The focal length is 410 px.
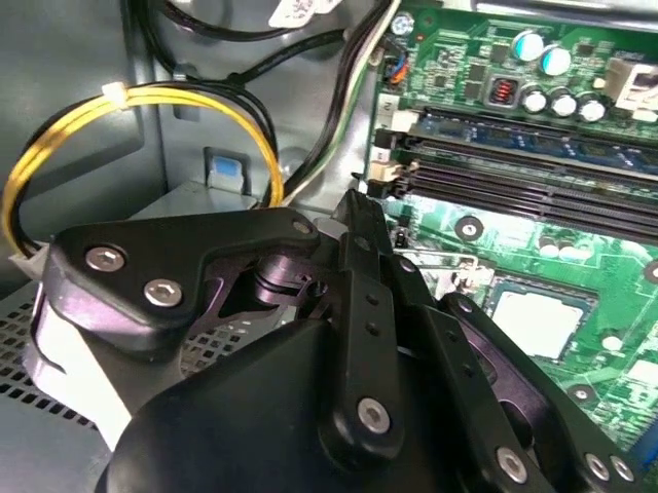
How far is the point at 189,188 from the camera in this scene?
0.21m

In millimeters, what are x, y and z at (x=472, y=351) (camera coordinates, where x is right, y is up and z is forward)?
(32, -24, 90)

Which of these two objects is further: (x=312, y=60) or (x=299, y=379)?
(x=312, y=60)

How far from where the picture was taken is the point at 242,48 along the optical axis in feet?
0.57

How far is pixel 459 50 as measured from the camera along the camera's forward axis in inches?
5.63

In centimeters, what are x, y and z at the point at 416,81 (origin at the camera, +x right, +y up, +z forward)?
(3.3, 6.1, 15.2)

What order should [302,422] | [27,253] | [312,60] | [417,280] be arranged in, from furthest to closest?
[312,60] → [27,253] → [417,280] → [302,422]

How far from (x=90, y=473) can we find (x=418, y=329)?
0.08 metres

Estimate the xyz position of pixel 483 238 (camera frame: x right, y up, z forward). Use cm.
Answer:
(6.7, 0.2, 17.5)

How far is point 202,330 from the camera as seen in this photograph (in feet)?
0.32

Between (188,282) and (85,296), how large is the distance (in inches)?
0.66

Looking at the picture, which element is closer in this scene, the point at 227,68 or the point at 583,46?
the point at 583,46

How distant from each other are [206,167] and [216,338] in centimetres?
11.1

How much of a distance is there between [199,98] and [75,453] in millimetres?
95

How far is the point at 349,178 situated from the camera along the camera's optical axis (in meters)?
0.19

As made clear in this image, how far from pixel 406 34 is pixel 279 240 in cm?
9.4

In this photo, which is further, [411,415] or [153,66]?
[153,66]

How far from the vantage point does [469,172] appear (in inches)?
6.24

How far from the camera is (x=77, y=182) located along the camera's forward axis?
16.8 cm

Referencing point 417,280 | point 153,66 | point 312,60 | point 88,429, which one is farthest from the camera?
point 153,66

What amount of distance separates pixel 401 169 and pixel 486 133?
1.42 inches

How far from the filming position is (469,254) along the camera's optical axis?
17.8cm

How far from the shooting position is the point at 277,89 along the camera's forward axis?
0.589ft
